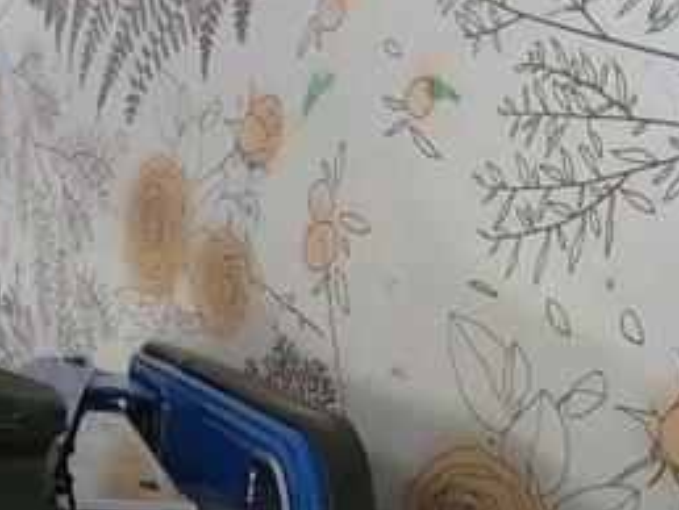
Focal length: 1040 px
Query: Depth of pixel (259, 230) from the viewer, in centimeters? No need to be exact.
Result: 25cm
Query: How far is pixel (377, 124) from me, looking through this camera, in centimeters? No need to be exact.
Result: 22cm
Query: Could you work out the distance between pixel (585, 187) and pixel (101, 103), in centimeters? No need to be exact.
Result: 20cm
